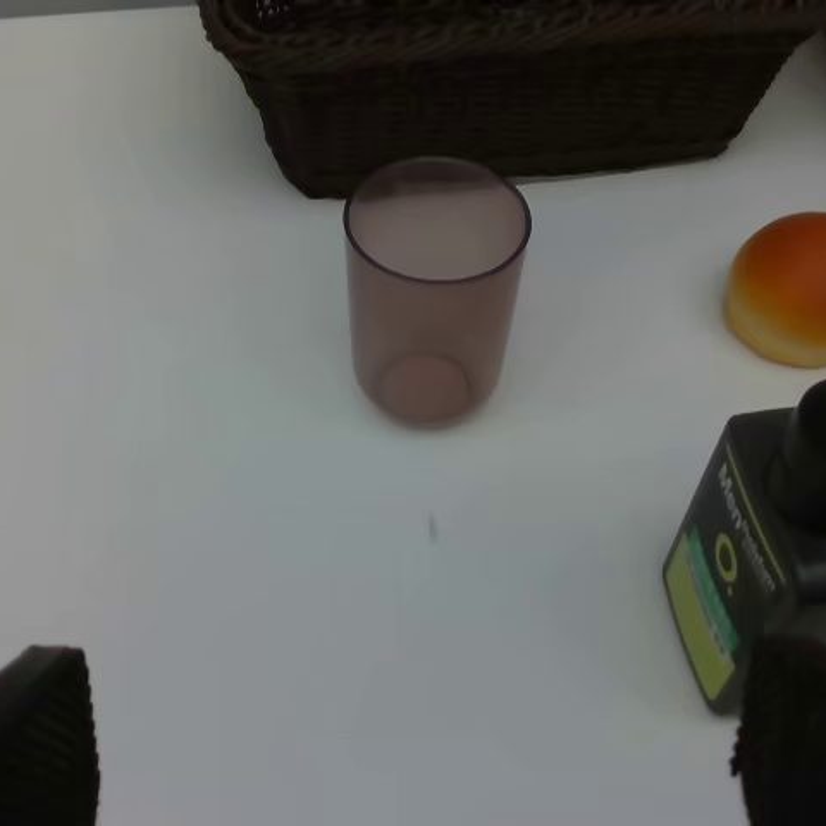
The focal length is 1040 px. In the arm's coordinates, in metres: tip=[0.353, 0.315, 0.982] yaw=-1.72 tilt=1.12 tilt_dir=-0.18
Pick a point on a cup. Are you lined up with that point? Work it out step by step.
Cup: at (434, 286)
Where the gripper would land, going straight down: below the image
Error right in the image ≈ 0.021 m
Error up in the image ≈ 0.206 m
Image right, in the arm's axes = (cos(yaw), sin(yaw)) = (cos(-1.72), sin(-1.72)) = (-0.149, -0.989)
Image up, in the arm's axes = (-sin(yaw), cos(yaw)) = (0.989, -0.149)
Move = error right × image right + error up × image up = 0.021 × (-0.149, -0.989) + 0.206 × (0.989, -0.149) = (0.201, -0.051) m
New position = tip + move = (0.353, 0.315) + (0.201, -0.051) = (0.554, 0.264) m
Length of the move = √(0.201² + (-0.051)²) = 0.207 m
Lined up (within 0.02 m)? 0.207 ≥ 0.02, so no
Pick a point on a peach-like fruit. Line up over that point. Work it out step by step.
Peach-like fruit: at (807, 286)
Where the gripper would land, going straight down: below the image
Error right in the image ≈ 0.179 m
Error up in the image ≈ 0.262 m
Image right, in the arm's axes = (cos(yaw), sin(yaw)) = (cos(-1.72), sin(-1.72)) = (-0.149, -0.989)
Image up, in the arm's axes = (-sin(yaw), cos(yaw)) = (0.989, -0.149)
Move = error right × image right + error up × image up = 0.179 × (-0.149, -0.989) + 0.262 × (0.989, -0.149) = (0.232, -0.216) m
New position = tip + move = (0.353, 0.315) + (0.232, -0.216) = (0.585, 0.099) m
Length of the move = √(0.232² + (-0.216)²) = 0.317 m
Lined up to begin with (within 0.02 m)? 0.317 ≥ 0.02, so no
